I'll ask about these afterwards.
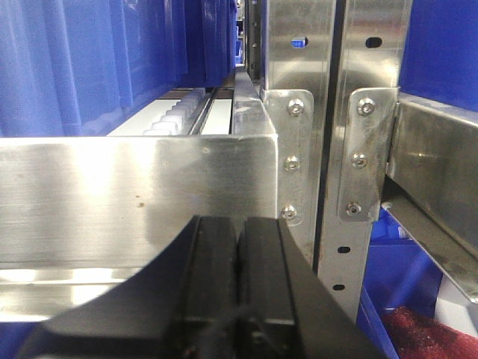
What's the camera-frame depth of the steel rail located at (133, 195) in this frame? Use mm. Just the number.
180
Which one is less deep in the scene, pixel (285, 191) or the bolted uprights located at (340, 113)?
bolted uprights located at (340, 113)
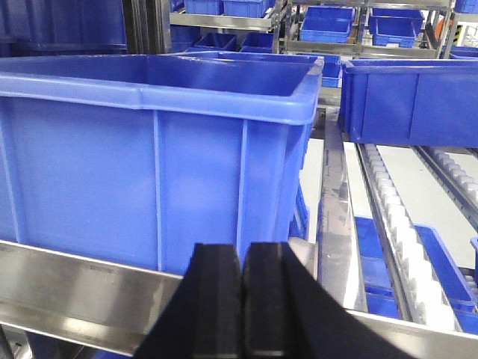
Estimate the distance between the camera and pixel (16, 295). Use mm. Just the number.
362
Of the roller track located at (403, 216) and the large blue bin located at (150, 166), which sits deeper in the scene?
roller track
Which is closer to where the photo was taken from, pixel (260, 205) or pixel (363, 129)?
pixel (260, 205)
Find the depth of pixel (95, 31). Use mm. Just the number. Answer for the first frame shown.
255
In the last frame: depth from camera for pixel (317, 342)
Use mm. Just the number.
68
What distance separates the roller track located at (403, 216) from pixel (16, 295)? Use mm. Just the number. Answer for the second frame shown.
446
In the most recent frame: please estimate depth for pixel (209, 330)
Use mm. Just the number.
76
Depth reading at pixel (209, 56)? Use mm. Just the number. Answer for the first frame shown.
640
